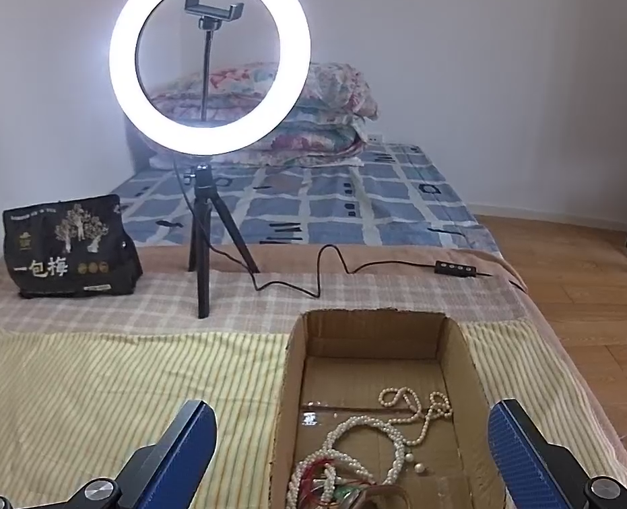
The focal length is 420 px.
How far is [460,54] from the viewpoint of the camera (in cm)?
149.6

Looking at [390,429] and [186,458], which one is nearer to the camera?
[186,458]

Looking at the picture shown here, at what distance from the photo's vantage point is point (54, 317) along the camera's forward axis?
528 mm

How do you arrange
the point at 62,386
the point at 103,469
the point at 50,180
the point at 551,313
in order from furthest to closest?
the point at 551,313
the point at 50,180
the point at 62,386
the point at 103,469

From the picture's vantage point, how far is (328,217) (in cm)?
90.2

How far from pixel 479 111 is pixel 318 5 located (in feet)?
2.638

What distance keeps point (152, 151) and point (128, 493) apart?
4.431ft

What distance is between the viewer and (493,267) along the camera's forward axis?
26.51 inches

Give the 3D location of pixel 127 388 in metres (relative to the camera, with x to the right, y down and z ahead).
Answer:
(-0.211, 0.143, 0.414)

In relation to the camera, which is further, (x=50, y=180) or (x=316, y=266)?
(x=50, y=180)

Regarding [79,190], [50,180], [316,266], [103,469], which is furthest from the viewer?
[79,190]

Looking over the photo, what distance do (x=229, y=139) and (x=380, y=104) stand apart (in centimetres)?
128.4

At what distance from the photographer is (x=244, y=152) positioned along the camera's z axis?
4.135ft

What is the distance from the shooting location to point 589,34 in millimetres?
1353

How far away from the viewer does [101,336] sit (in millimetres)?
489

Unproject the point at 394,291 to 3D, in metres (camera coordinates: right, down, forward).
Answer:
(0.119, 0.054, 0.597)

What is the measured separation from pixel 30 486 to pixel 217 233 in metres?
0.602

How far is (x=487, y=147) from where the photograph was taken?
1.667m

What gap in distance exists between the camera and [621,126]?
1515mm

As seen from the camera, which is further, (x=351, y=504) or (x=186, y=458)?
(x=351, y=504)

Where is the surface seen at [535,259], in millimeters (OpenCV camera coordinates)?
(834, 6, 1413)

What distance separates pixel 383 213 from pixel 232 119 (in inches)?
20.16

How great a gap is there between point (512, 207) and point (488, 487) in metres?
1.753
